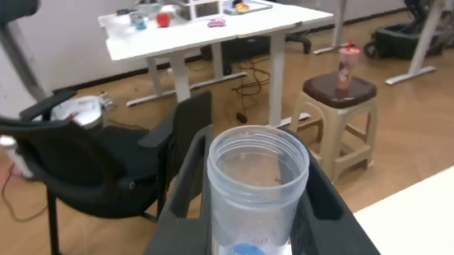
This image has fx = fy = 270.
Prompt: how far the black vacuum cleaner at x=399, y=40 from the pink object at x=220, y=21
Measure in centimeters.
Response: approx 198.4 cm

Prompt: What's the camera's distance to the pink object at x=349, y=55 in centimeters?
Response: Close to 114.5 cm.

